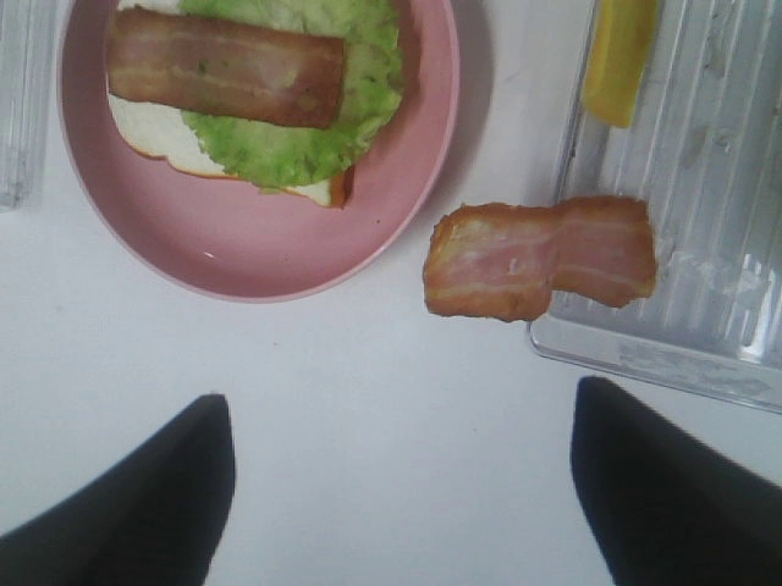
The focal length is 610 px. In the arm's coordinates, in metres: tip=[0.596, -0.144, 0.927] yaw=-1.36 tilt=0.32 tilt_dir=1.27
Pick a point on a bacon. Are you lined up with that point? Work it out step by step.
Bacon: at (208, 66)
Where the gripper would land: (464, 300)
Gap right in the picture ≈ -0.129 m
Gap up in the picture ≈ 0.088 m
Picture right, in the arm's axes = (cos(yaw), sin(yaw)) = (cos(-1.36), sin(-1.36)) = (0.209, -0.978)
Picture up, in the arm's axes = (-sin(yaw), cos(yaw)) = (0.978, 0.209)
Move = gap right × picture right + gap up × picture up = -0.129 × (0.209, -0.978) + 0.088 × (0.978, 0.209) = (0.059, 0.145) m
Goal = tip + move = (0.596, -0.144) + (0.059, 0.145) = (0.655, 0.001) m
Length of the move = √(0.059² + 0.145²) = 0.157 m
Lined up (within 0.02 m)? 0.157 ≥ 0.02, so no
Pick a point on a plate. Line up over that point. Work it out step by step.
Plate: at (229, 241)
Where the gripper would land: (464, 300)
Gap right in the picture ≈ -0.135 m
Gap up in the picture ≈ 0.003 m
Picture right, in the arm's axes = (cos(yaw), sin(yaw)) = (cos(-1.36), sin(-1.36)) = (0.209, -0.978)
Picture up, in the arm's axes = (-sin(yaw), cos(yaw)) = (0.978, 0.209)
Move = gap right × picture right + gap up × picture up = -0.135 × (0.209, -0.978) + 0.003 × (0.978, 0.209) = (-0.025, 0.133) m
Goal = tip + move = (0.596, -0.144) + (-0.025, 0.133) = (0.571, -0.011) m
Length of the move = √((-0.025)² + 0.133²) = 0.135 m
Lined up already (within 0.02 m)? 0.135 ≥ 0.02, so no
